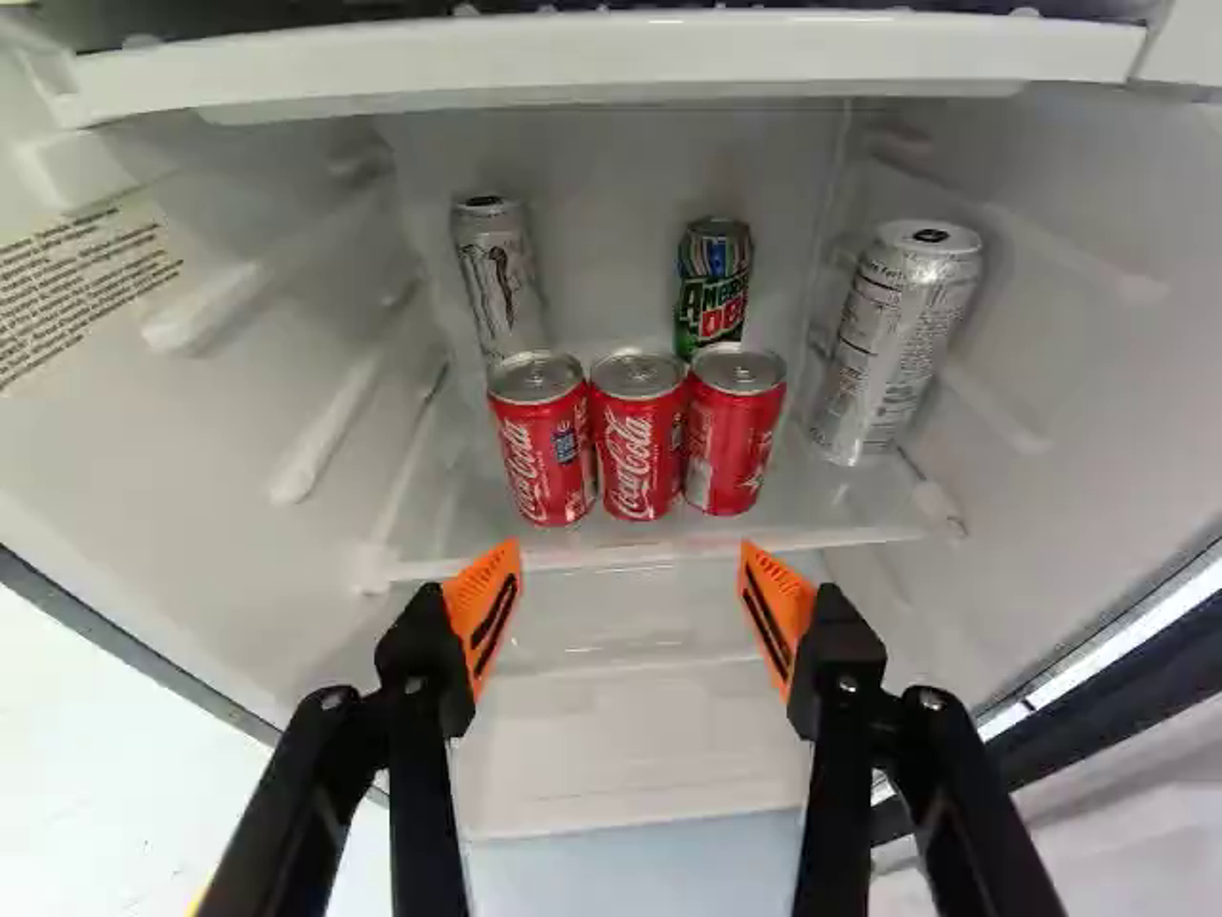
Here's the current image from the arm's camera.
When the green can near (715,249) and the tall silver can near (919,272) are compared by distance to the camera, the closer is the tall silver can.
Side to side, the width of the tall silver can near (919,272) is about 65 millimetres.
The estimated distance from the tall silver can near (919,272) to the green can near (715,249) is 170 millimetres.
